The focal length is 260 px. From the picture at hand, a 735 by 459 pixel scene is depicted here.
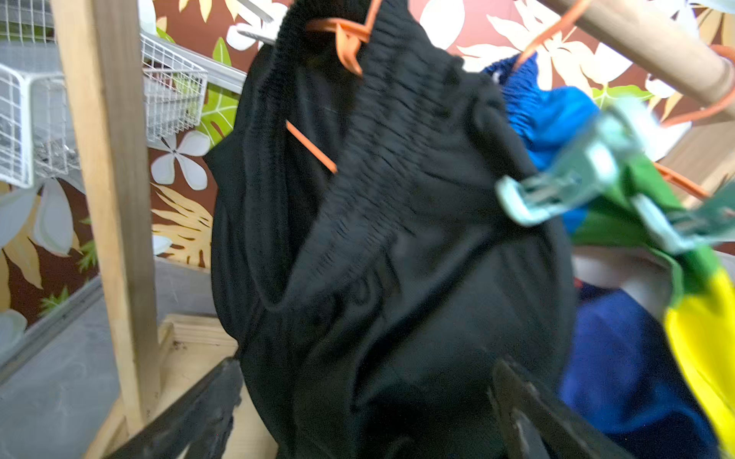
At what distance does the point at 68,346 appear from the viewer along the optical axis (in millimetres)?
386

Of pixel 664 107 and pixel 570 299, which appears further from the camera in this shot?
pixel 664 107

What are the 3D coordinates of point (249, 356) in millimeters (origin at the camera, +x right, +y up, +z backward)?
(-138, -143, -305)

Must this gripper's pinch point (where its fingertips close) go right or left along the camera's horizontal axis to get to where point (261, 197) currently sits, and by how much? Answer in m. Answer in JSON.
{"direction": "left", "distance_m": 0.102}

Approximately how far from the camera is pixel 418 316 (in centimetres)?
15.7

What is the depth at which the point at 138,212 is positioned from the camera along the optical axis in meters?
0.211

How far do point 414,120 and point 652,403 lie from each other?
0.544 ft

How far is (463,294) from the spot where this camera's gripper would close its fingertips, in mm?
70

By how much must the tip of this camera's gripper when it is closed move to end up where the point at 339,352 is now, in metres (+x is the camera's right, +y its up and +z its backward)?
(-0.019, -0.034, -0.089)

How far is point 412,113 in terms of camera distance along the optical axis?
13.8 cm

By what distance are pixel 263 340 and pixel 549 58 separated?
1.942 ft

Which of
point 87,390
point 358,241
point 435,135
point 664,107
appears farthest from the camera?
point 664,107

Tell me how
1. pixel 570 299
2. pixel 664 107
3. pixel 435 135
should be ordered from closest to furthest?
pixel 570 299
pixel 435 135
pixel 664 107

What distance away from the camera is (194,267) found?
1.929 ft

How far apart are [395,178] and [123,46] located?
180 millimetres

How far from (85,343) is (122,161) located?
15.73 inches

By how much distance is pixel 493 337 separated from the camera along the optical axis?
13.7 cm

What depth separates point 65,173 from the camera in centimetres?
22.2

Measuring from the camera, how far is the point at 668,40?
0.195m

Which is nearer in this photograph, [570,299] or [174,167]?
[570,299]

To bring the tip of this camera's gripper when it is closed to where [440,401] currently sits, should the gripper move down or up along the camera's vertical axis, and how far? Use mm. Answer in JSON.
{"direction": "down", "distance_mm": 51}

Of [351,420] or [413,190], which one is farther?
[351,420]

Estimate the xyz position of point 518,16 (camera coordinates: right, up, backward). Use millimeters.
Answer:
(238, 307, -400)

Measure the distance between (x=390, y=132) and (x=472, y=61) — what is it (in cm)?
39.2

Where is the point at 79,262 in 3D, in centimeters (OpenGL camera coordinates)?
(-53.6, -6.1, -48.2)

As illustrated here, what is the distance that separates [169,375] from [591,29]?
0.619 meters

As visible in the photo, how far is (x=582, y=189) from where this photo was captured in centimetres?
9.3
